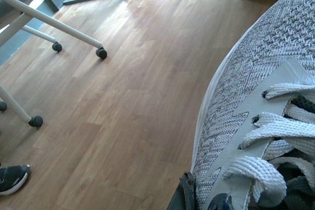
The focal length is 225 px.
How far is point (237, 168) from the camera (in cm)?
7.5
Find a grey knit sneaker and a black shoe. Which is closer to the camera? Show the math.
Grey knit sneaker: at (263, 89), depth: about 9.9 cm
Black shoe: at (8, 179), depth: about 85.9 cm
Depths: 9.9 < 85.9
Closer to the camera: grey knit sneaker
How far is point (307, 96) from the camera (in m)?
0.084
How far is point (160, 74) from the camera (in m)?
0.967
